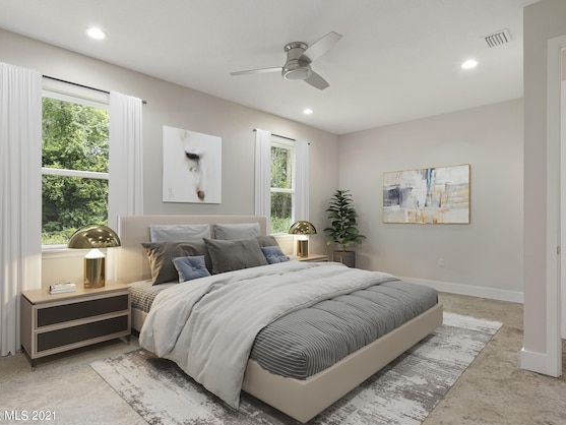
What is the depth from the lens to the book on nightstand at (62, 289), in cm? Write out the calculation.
Edges: (49, 289), (76, 286)
True size across the view ~ 24.4 cm
Size in pixels = sqrt((76 - 49)**2 + (289 - 286)**2) = 27 px
Focal length ~ 330 px
Distance = focal length * true size / size in pixels = 330 * 24.4 / 27 = 298.2 cm
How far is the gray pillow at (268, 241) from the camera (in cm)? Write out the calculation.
Edges: (258, 241), (276, 240)
True size across the view ~ 24.9 cm
Size in pixels = sqrt((276 - 258)**2 + (241 - 240)**2) = 18 px
Distance = focal length * true size / size in pixels = 330 * 24.9 / 18 = 456.5 cm
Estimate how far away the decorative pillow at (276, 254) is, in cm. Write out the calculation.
Edges: (261, 247), (289, 260)
True size across the view ~ 39.1 cm
Size in pixels = sqrt((289 - 261)**2 + (260 - 247)**2) = 31 px
Distance = focal length * true size / size in pixels = 330 * 39.1 / 31 = 416.2 cm
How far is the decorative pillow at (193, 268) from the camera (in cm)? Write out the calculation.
Edges: (174, 267), (205, 259)
True size across the view ~ 32.2 cm
Size in pixels = sqrt((205 - 174)**2 + (267 - 259)**2) = 32 px
Distance = focal length * true size / size in pixels = 330 * 32.2 / 32 = 332.1 cm
